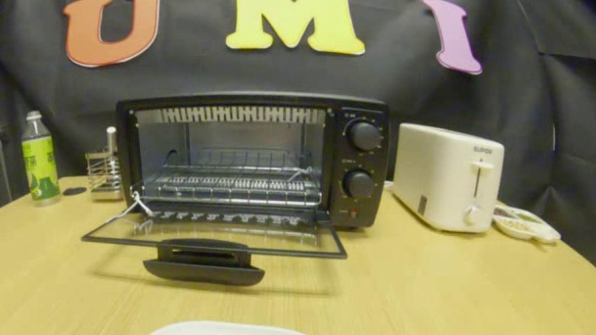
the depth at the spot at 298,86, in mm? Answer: 756 mm
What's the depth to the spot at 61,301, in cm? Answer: 19.5 cm
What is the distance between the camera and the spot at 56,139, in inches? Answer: 26.8 in
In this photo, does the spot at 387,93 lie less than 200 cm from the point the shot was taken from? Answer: Yes
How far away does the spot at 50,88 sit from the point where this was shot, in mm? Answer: 662 mm
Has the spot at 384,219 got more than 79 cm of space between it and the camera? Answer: No
